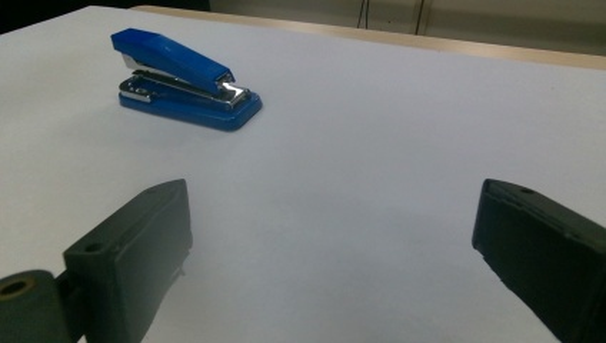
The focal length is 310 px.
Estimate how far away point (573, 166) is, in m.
0.20
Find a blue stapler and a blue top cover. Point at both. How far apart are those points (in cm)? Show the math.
Blue stapler: at (179, 87), depth: about 26.0 cm
Blue top cover: at (155, 50), depth: about 24.9 cm
Difference in the image plane: about 3.1 cm
Depth difference = 26.0 - 24.9 = 1.1 cm
Straight-line distance = sqrt(difference in the image plane^2 + depth difference^2) = sqrt(3.1^2 + 1.1^2) = 3.3 cm
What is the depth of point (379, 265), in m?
0.16
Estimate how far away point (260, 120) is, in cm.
26.0
